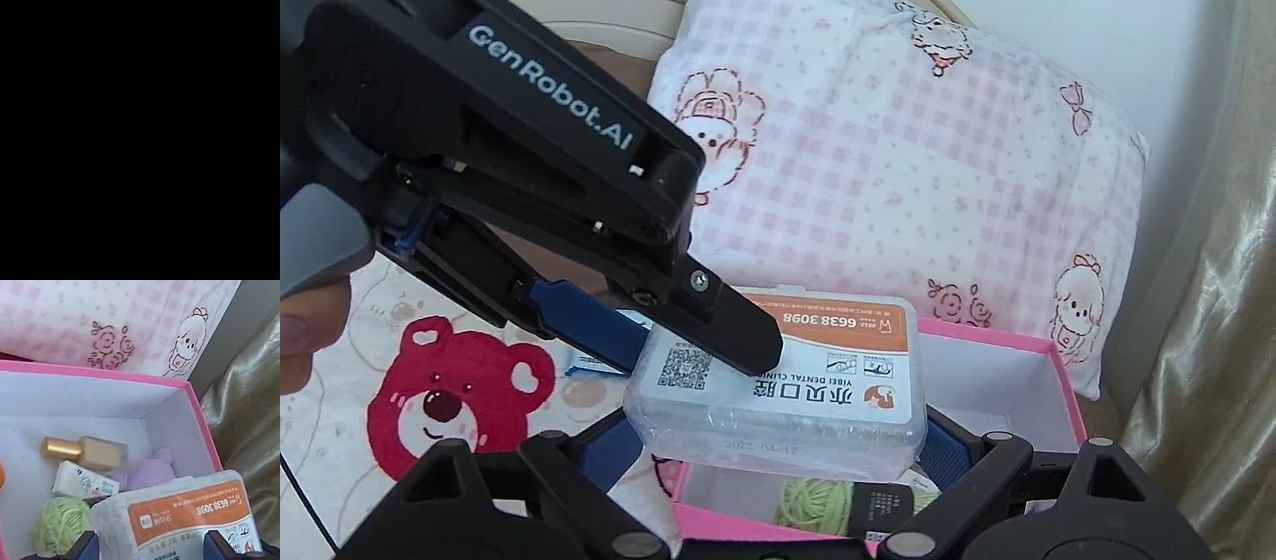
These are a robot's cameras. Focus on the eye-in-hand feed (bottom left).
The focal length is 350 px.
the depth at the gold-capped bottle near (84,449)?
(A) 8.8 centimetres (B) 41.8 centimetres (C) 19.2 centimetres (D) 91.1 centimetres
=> B
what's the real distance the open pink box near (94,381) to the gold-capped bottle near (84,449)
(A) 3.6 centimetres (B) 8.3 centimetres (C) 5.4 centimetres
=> B
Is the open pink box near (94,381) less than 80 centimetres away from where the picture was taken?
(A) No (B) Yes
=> B
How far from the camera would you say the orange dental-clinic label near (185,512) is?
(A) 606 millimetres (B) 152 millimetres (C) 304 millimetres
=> B
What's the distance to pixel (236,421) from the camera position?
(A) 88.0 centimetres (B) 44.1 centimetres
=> A
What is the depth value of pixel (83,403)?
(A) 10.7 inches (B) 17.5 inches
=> B
